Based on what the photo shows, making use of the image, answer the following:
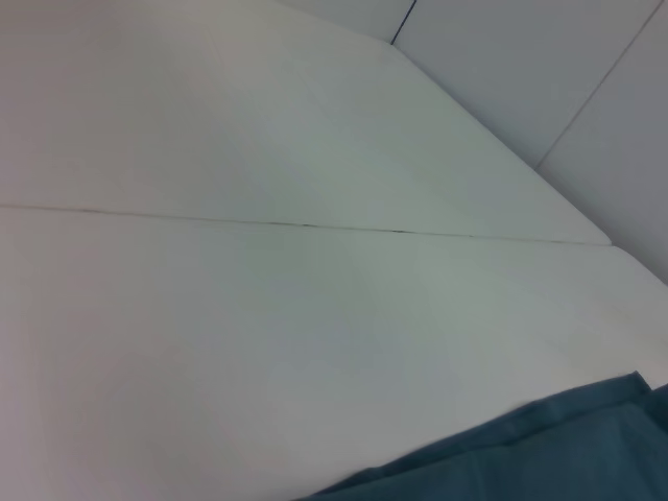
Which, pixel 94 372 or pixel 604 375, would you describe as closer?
pixel 94 372

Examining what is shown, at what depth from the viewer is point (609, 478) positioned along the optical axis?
16.72 inches

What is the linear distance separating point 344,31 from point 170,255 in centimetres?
85.5

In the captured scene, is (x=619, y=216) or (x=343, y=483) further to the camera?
(x=619, y=216)

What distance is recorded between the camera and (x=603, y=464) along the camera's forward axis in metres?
0.432

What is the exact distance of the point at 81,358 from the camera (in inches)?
12.00

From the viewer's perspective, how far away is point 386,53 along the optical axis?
1.173m

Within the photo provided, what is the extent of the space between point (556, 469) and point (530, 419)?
4.0 centimetres

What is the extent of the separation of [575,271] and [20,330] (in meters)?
0.609

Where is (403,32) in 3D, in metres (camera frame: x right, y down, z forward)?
(0.147, -0.428, 1.230)

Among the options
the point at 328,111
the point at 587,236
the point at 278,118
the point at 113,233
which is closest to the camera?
the point at 113,233

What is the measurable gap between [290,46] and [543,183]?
1.417 ft

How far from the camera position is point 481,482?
0.346 m

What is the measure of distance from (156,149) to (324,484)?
0.974 feet

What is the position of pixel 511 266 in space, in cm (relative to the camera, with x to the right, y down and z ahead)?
(19.0, 1.2, 65.4)

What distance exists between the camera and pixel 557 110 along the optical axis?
1.003 meters

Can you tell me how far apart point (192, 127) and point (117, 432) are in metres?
0.333

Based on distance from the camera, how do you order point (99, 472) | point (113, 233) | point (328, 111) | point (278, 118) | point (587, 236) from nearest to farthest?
point (99, 472) → point (113, 233) → point (278, 118) → point (328, 111) → point (587, 236)

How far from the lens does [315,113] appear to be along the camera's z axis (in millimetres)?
736

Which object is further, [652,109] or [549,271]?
[652,109]

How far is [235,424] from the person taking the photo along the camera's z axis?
0.318m

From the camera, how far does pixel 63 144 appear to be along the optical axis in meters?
0.441

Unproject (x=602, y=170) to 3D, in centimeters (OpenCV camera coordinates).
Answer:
(40.9, -12.5, 95.2)
